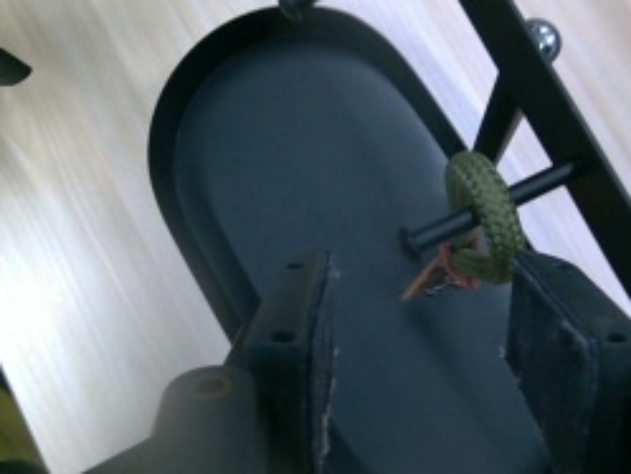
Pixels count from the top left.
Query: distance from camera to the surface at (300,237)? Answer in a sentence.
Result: It's roughly 12.3 in from the lens.
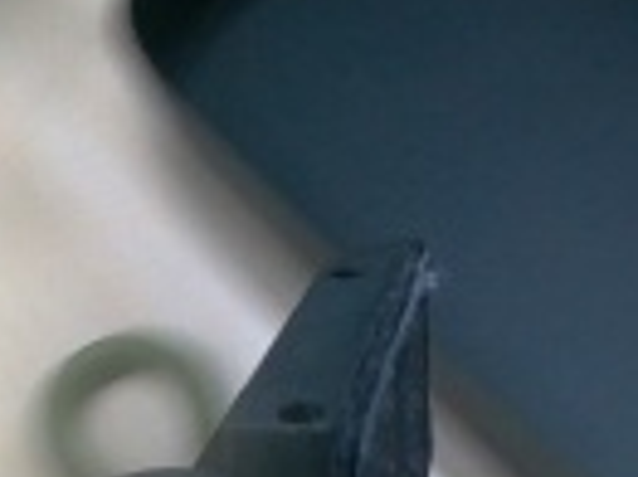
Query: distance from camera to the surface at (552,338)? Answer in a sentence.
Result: It's roughly 7.8 in from the lens.
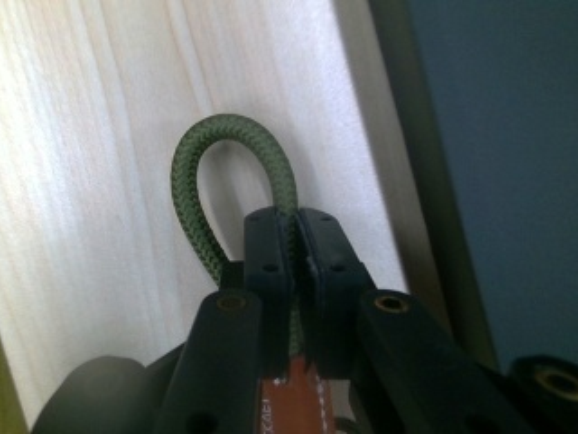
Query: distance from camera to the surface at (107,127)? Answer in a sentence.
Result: It's roughly 4.5 in from the lens.
